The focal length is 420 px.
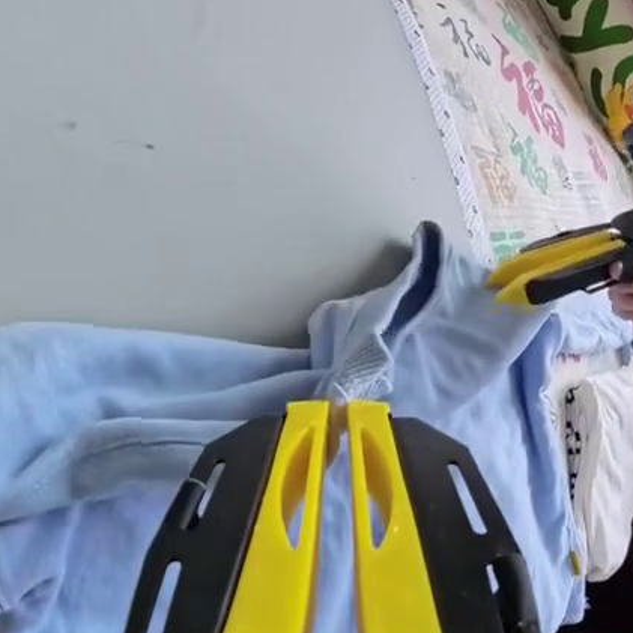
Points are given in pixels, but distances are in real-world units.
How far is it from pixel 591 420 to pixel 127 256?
640mm

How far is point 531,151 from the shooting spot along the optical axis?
654 mm

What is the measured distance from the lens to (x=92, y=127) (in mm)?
253

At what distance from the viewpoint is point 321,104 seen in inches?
14.81

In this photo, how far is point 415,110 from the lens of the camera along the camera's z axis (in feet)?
1.526

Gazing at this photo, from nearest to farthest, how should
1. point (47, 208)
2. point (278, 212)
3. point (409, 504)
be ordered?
point (409, 504) → point (47, 208) → point (278, 212)

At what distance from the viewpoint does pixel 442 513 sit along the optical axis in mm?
78

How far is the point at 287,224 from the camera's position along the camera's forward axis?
32.6 cm

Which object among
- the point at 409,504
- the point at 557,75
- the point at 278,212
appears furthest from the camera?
the point at 557,75

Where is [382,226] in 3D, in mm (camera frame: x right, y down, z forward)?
(59, -84, 385)

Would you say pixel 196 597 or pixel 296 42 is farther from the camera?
pixel 296 42

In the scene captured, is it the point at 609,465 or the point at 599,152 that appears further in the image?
the point at 599,152

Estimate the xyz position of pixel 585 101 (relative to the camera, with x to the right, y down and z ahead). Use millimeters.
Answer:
(778, -680, 1043)

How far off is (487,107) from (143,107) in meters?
0.526

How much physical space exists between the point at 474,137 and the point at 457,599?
23.55 inches

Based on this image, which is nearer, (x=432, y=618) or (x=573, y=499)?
(x=432, y=618)

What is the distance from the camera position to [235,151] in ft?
1.023

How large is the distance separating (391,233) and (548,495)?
371mm

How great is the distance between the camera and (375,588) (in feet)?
0.206

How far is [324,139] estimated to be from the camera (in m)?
0.367

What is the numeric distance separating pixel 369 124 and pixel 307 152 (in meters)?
0.097

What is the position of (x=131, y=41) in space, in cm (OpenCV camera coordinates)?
(-14.2, -21.9, 28.1)

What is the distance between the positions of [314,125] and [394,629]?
1.249 ft
